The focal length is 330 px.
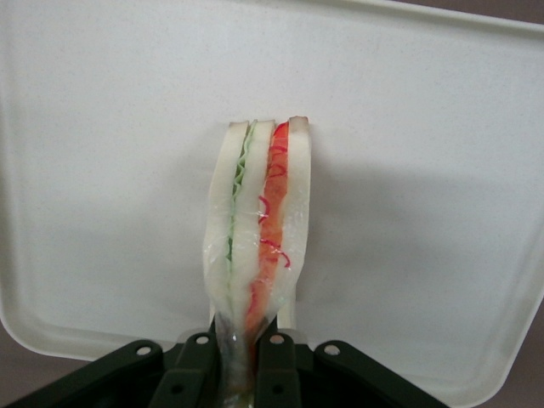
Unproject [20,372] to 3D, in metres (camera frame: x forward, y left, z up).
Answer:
(0.272, 0.210, -0.136)

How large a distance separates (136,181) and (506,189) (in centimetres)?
24.4

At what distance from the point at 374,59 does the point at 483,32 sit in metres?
0.06

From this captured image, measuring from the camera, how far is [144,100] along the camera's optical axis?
0.665ft

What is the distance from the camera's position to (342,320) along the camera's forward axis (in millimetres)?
248

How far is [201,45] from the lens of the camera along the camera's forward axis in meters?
0.19

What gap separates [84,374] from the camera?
0.10 meters

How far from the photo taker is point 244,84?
19.9cm

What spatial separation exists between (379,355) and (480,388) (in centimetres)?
8.9

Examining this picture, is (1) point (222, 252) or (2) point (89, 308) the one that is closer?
(1) point (222, 252)

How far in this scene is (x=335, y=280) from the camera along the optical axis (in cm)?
23.8

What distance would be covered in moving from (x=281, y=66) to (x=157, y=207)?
122mm

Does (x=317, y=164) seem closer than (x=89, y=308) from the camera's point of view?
Yes

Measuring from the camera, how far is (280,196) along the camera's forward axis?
0.14 meters

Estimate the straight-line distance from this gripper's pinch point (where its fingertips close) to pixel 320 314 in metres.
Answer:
0.10

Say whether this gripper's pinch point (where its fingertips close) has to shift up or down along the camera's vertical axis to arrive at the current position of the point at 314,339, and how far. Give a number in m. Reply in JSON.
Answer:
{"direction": "down", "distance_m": 0.049}

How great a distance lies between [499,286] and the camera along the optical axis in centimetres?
23.6

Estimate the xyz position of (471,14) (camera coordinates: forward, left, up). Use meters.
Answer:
(0.183, -0.110, 0.108)

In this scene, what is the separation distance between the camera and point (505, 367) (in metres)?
0.26

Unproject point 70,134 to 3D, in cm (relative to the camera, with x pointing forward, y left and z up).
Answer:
(21.0, 13.1, 4.7)

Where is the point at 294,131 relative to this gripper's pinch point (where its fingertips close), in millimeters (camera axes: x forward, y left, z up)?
(11, -23, 93)

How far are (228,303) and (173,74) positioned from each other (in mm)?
144

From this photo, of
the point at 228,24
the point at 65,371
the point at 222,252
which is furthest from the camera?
the point at 65,371

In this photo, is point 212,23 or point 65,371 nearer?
point 212,23

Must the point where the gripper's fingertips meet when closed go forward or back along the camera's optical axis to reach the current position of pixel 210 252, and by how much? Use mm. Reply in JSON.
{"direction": "back", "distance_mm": 32}

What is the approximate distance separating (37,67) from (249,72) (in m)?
0.13

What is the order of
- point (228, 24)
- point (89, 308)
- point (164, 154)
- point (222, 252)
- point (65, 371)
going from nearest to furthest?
point (222, 252), point (228, 24), point (164, 154), point (89, 308), point (65, 371)
